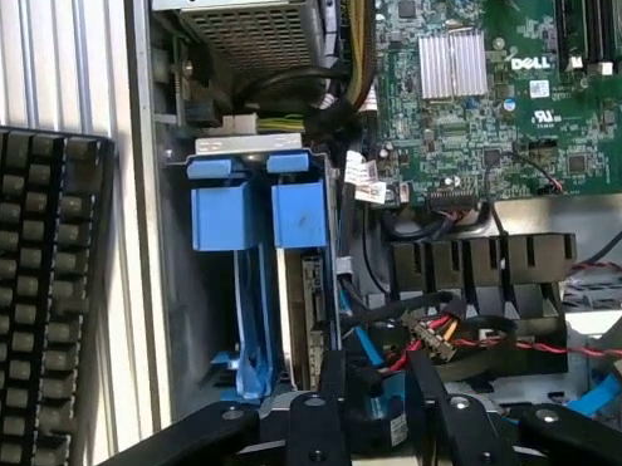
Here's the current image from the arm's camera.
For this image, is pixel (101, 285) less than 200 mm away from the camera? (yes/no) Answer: No.
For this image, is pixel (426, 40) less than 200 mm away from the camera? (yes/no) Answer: No.
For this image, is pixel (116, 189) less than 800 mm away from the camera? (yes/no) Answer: Yes.
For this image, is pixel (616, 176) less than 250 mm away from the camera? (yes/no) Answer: No.
